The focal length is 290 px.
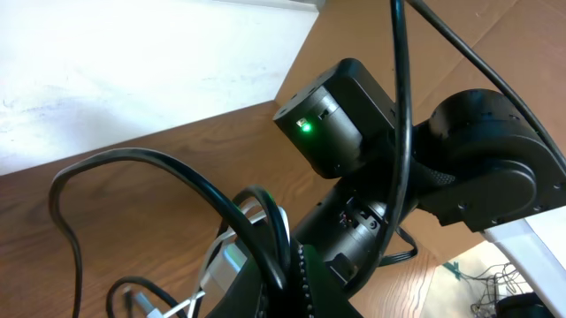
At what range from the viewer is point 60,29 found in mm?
412

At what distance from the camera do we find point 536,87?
646 mm

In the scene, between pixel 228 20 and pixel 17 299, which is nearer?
pixel 17 299

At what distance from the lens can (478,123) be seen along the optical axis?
173 mm

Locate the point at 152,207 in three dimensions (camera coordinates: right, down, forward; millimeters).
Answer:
(-281, 101, 607)

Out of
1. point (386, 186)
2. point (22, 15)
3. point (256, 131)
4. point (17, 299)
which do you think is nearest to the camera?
point (386, 186)

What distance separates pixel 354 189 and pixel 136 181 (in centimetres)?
56.4

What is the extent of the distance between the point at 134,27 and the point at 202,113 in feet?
1.163

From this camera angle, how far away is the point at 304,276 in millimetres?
72

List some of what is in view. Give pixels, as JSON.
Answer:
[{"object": "black cable", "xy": [177, 172]}, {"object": "white cord", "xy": [209, 253]}]

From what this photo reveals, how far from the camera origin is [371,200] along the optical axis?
203mm

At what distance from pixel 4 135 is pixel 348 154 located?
22.53 inches

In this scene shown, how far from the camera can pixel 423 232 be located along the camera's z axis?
3.053 ft

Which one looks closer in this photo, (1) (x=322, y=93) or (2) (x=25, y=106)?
(1) (x=322, y=93)

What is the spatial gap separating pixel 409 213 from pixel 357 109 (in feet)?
0.282

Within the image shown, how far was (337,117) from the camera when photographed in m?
0.184

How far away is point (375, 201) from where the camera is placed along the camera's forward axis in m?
0.202

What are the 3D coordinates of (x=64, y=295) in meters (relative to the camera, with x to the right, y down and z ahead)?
(-0.346, 0.213, 0.445)
